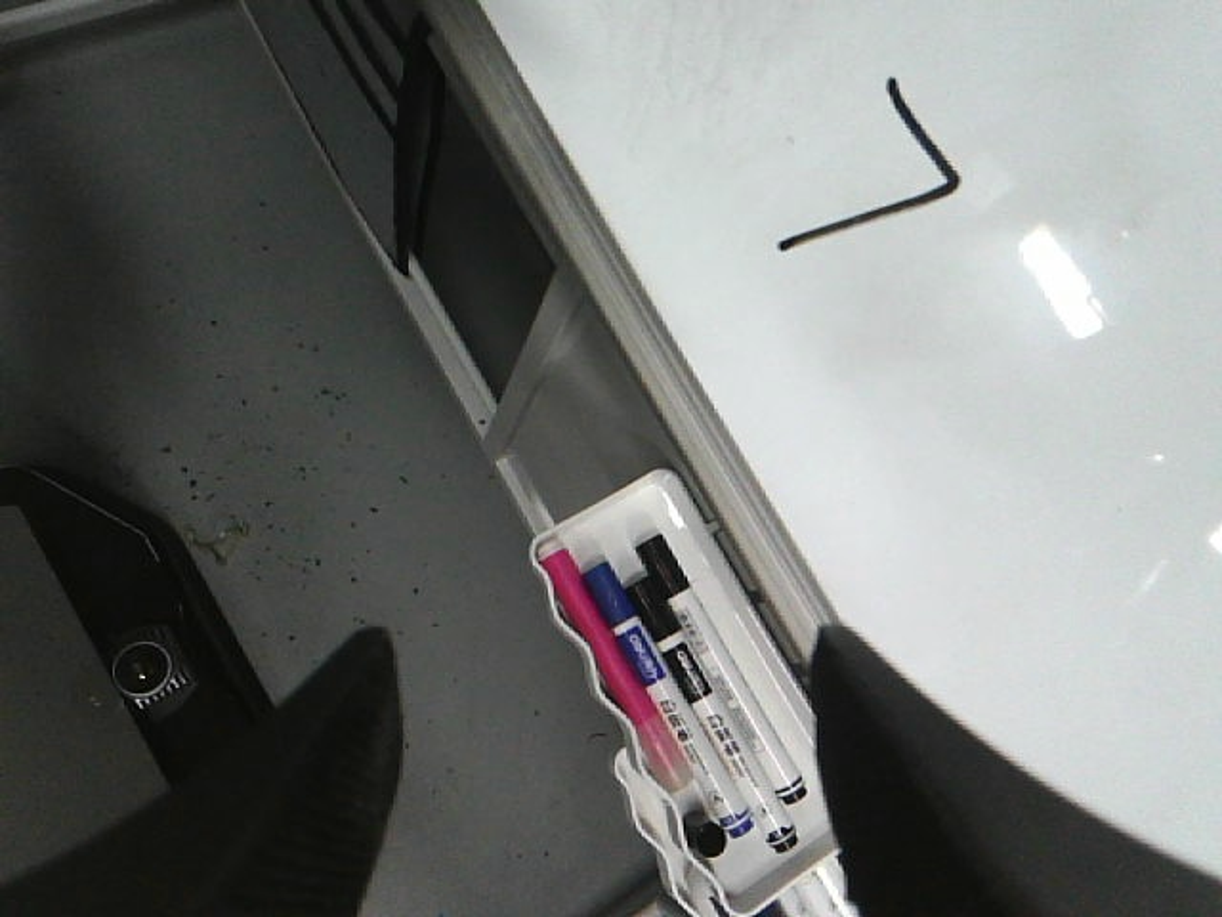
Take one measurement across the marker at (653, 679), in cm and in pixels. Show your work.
True size ≈ 14.1 cm
Edge pixels: (591, 570), (742, 836)
Size in pixels = sqrt((742 - 591)^2 + (836 - 570)^2) = 306 px
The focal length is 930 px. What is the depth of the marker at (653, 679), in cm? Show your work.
Distance = focal length * true size / size in pixels = 930 * 14.1 / 306 = 42.9 cm
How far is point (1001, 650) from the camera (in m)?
0.288
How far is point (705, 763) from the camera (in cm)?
44.3
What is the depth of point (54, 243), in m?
1.098
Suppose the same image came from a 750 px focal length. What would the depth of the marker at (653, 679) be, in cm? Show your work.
Distance = focal length * true size / size in pixels = 750 * 14.1 / 306 = 34.6 cm
